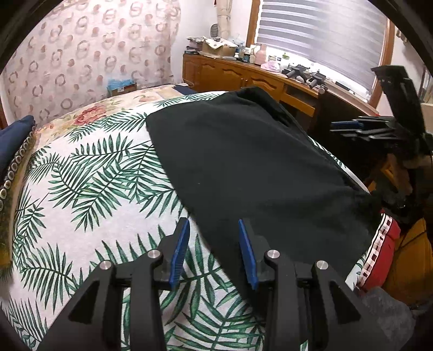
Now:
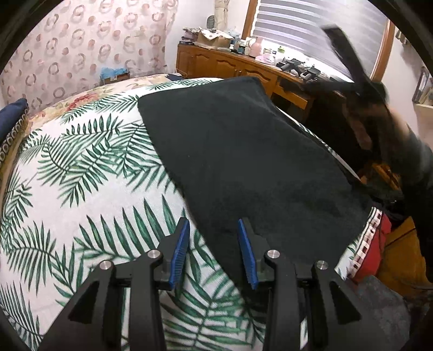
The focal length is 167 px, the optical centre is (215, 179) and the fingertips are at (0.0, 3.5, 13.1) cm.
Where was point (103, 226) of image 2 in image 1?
[119, 252]
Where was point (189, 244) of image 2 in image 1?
[203, 268]
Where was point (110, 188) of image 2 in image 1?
[124, 213]
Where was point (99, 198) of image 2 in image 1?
[114, 223]
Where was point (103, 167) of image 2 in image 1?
[115, 191]
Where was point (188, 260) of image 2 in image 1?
[203, 283]
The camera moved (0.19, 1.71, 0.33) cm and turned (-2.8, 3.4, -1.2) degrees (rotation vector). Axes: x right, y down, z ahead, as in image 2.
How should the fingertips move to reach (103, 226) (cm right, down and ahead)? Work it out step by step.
Same point in image 1: (119, 252)
Lens distortion: too large to triangulate
Depth ≈ 11.9 cm
Right of the camera ≈ -9.9 cm
Down from the camera ≈ 4.2 cm
Offset = (right, down, depth) − fingertips = (-9.9, 4.2, 11.9) − (0.0, 3.5, 13.1) = (-9.9, 0.7, -1.2) cm
Between the fingers? no
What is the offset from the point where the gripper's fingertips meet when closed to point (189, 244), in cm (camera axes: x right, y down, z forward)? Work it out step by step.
Same point in image 1: (203, 268)
Lens distortion: too large to triangulate
Depth ≈ 12.8 cm
Right of the camera ≈ -2.2 cm
Down from the camera ≈ 5.3 cm
Offset = (right, down, depth) − fingertips = (-2.2, 5.3, 12.8) − (0.0, 3.5, 13.1) = (-2.2, 1.8, -0.3) cm
Between the fingers? maybe
